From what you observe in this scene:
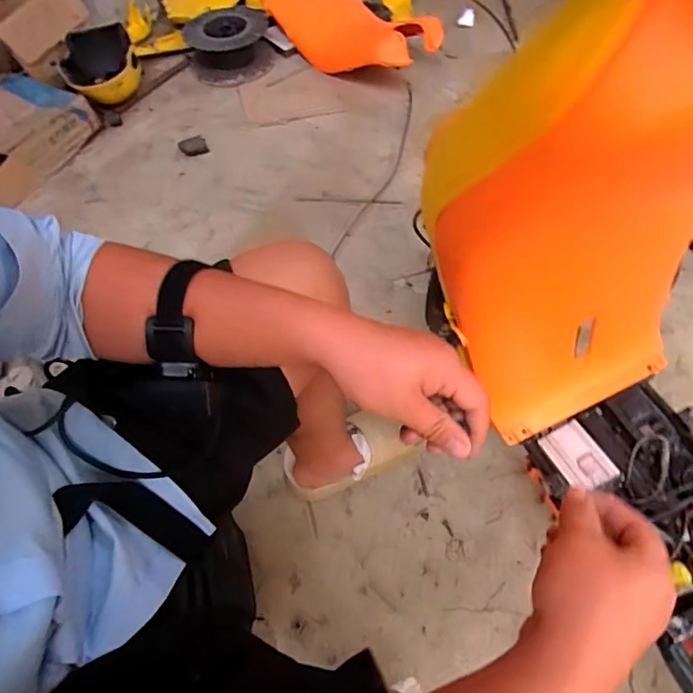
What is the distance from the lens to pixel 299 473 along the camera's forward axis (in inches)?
34.33

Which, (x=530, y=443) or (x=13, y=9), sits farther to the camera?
(x=13, y=9)

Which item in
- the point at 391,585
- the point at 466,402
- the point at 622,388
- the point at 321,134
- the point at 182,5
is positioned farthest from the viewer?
the point at 182,5

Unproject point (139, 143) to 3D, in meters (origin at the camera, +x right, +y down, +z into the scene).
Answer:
(-0.601, -0.589, 1.448)

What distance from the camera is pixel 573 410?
75.8 centimetres

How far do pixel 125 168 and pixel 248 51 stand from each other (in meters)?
0.574

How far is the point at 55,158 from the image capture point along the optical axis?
1381 mm

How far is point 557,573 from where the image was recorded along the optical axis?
30.2cm

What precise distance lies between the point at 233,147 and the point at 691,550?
1.383 meters

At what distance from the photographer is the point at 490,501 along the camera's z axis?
928mm

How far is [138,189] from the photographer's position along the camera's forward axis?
4.441 feet

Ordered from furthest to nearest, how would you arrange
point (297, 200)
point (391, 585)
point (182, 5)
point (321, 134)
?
point (182, 5)
point (321, 134)
point (297, 200)
point (391, 585)

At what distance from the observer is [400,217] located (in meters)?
1.299

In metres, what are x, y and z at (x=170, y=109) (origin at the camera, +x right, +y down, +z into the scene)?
(-0.532, -0.716, 1.507)

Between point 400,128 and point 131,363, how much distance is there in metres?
1.293

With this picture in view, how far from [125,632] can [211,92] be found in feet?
5.030

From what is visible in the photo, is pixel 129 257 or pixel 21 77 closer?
pixel 129 257

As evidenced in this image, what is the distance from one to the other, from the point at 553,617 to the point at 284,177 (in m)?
1.290

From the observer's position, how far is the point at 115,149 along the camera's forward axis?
146.7 centimetres

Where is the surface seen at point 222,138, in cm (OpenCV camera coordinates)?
(-36.0, -60.7, 145.2)

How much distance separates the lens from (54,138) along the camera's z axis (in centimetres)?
137.0

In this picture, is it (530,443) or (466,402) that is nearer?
(466,402)

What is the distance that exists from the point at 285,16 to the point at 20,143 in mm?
970
